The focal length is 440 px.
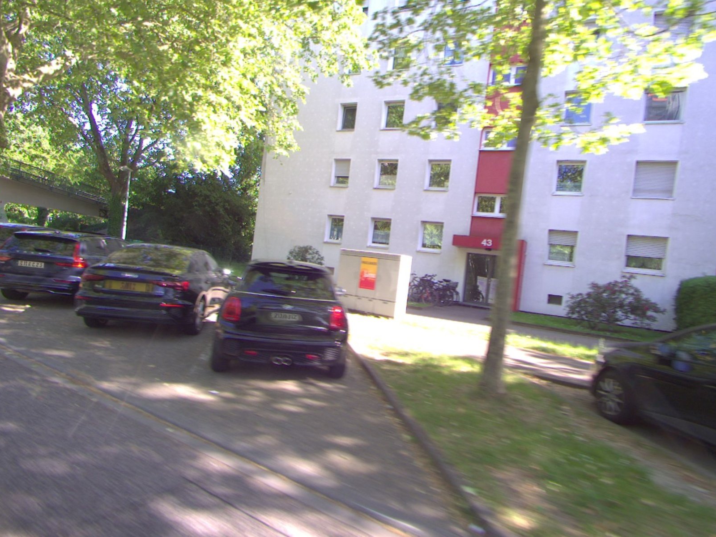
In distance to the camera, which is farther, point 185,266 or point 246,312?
point 185,266

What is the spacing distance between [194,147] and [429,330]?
805 cm

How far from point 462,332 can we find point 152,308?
266 inches

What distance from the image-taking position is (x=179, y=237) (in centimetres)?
3618

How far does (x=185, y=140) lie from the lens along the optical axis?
35.4 ft

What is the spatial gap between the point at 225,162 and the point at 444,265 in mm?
10586

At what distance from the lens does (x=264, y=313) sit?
5.11m

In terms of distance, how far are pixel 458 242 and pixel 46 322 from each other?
47.5ft

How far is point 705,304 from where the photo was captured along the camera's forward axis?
1157 cm

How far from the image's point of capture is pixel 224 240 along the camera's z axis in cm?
3857

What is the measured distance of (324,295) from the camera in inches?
218

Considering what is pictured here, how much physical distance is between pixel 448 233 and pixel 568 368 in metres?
12.4

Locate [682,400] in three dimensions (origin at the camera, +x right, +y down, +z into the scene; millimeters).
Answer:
(3350, 1312, 4311)

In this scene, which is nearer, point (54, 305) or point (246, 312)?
point (246, 312)

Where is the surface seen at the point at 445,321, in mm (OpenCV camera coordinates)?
(2504, 1466, 12438)

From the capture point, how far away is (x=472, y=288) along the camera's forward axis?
68.2 feet

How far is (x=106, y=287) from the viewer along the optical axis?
22.5 ft

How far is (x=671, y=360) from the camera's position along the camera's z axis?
4480mm

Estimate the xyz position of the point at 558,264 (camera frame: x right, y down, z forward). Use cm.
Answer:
(821, -15, 1755)

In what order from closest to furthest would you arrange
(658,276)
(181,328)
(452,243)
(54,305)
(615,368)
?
(615,368), (181,328), (54,305), (658,276), (452,243)

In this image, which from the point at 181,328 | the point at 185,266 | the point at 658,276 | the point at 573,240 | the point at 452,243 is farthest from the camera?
the point at 452,243

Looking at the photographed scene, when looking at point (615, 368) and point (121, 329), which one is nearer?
point (615, 368)

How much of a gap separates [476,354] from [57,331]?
22.6ft
